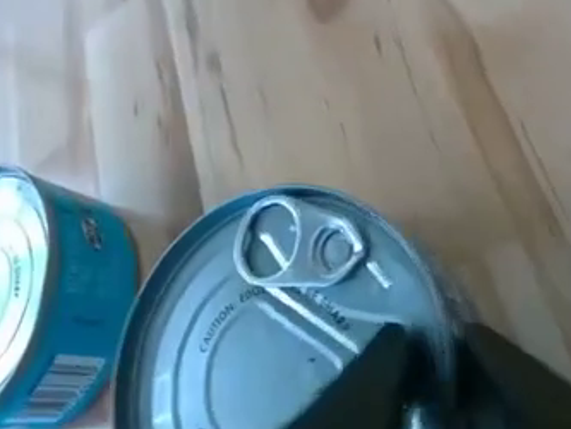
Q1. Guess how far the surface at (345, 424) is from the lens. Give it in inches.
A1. Roughly 2.5 inches.

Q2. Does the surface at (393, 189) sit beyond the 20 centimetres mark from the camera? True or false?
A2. False.

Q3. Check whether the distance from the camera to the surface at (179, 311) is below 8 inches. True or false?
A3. True.

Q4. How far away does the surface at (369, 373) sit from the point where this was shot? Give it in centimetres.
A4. Roughly 7.9 centimetres.

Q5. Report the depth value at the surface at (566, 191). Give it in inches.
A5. Roughly 4.3 inches.

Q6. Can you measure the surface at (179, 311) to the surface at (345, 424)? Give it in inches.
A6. Roughly 2.8 inches.

